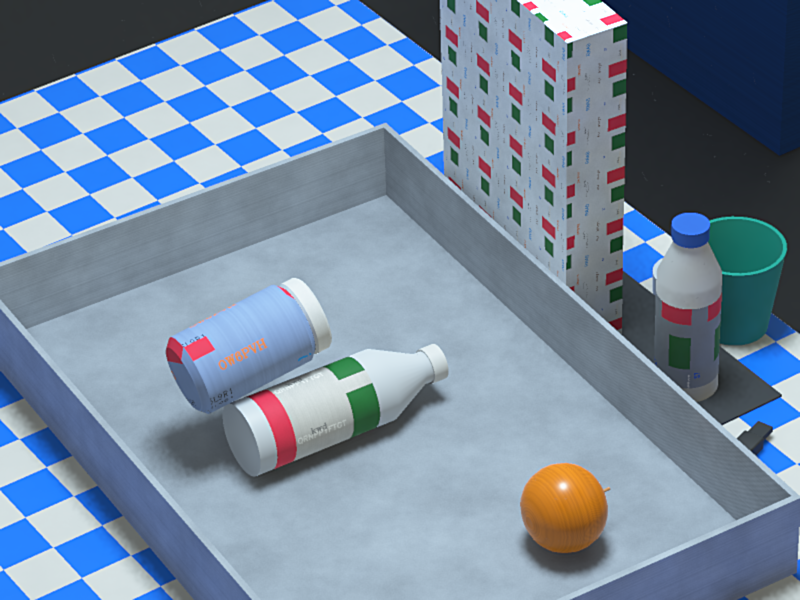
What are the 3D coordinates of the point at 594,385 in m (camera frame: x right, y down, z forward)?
(0.158, 0.070, 2.688)

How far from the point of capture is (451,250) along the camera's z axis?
2.838 metres

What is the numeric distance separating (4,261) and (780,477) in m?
0.662

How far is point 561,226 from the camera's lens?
265.6 centimetres

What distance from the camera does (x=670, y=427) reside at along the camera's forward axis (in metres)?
2.597

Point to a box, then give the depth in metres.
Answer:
(542, 131), 2.631 metres

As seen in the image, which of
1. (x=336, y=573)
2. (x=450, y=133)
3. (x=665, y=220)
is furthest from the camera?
(x=665, y=220)

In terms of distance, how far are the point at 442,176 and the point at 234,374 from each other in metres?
0.334

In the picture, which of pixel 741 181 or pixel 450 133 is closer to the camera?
pixel 450 133

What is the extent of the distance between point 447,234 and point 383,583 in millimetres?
428

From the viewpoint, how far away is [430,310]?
9.120 ft

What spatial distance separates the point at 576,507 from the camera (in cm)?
248.6

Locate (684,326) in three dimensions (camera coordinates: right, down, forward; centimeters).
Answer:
(22.6, 2.1, 262.6)

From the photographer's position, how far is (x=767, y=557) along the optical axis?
248.0 cm

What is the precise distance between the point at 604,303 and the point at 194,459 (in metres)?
0.365

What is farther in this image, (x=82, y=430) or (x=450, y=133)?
(x=450, y=133)

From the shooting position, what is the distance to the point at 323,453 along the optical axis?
8.638 feet

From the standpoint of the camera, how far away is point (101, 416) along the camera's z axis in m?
2.563
